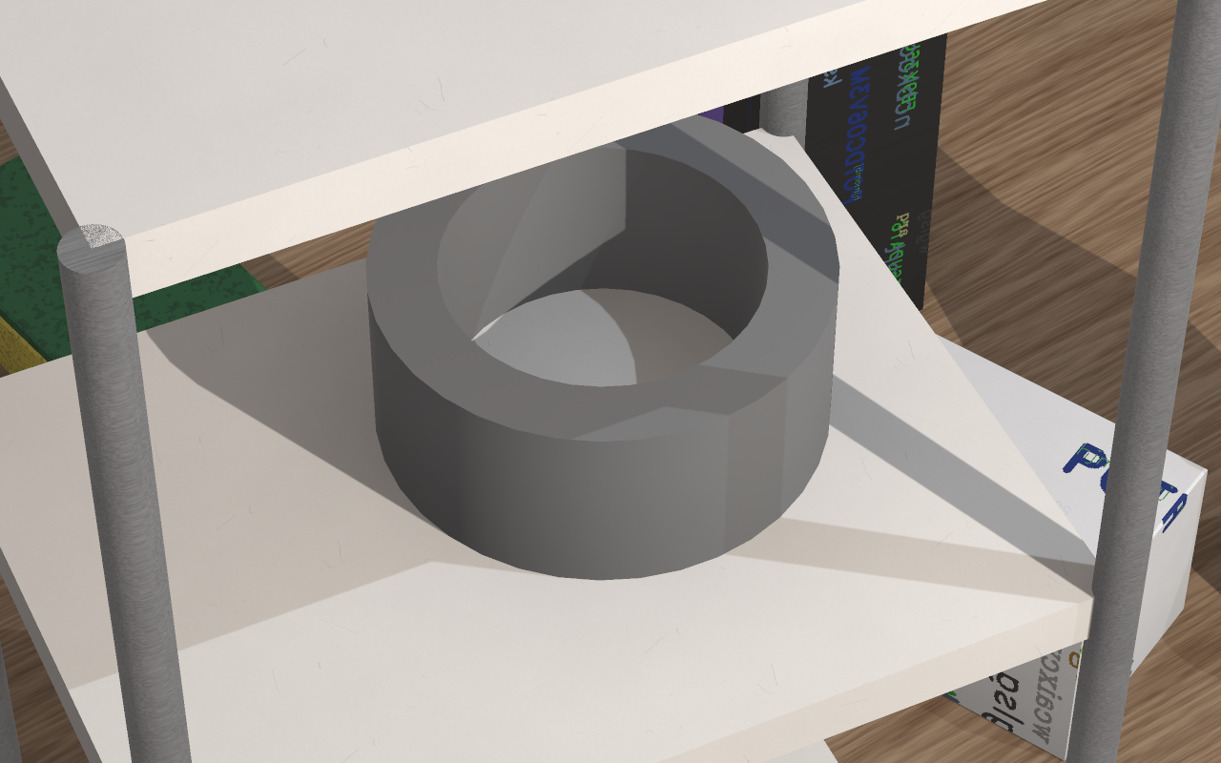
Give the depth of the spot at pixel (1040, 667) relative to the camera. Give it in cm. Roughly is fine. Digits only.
112
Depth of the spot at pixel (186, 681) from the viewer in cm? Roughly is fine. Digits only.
88
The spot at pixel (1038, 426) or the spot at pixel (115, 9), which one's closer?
spot at pixel (115, 9)
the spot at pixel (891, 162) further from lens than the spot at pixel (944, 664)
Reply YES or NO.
YES.
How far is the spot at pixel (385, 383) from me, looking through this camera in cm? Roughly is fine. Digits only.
90
